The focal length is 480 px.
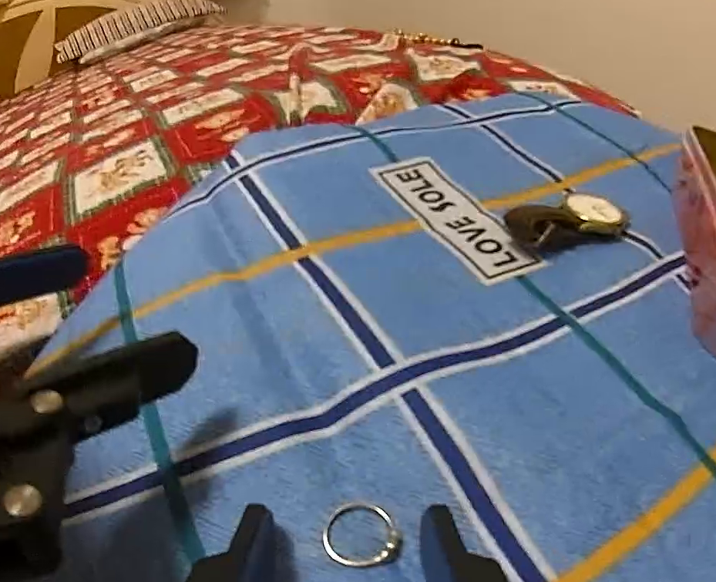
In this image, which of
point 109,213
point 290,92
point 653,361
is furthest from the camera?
point 290,92

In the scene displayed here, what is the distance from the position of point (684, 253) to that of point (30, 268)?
29.8cm

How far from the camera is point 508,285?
0.194 meters

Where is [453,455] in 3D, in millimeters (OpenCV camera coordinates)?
(29, 48, 132)

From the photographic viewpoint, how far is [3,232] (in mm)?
313

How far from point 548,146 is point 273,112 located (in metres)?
0.216

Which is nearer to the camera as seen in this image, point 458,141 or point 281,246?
point 281,246

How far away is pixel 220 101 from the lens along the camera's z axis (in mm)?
437

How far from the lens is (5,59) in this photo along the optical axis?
1.403 metres

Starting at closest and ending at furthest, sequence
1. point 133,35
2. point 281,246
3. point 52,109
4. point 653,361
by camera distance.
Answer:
point 653,361 → point 281,246 → point 52,109 → point 133,35

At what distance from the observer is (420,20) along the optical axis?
1.754 meters

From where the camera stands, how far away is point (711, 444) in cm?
12.7

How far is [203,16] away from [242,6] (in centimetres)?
52.7

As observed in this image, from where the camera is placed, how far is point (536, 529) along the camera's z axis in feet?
0.373

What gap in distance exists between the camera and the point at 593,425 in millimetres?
138

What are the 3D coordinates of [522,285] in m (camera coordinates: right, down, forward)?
(0.069, -0.004, 0.193)

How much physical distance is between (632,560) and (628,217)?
182 millimetres

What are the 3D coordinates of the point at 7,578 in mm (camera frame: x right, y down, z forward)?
(-72, 53, 62)

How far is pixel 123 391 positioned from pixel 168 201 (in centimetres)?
23.2

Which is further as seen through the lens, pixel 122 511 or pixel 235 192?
pixel 235 192

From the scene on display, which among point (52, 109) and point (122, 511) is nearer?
point (122, 511)

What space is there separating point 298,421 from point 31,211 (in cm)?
33.2

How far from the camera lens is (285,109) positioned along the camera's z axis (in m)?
0.384
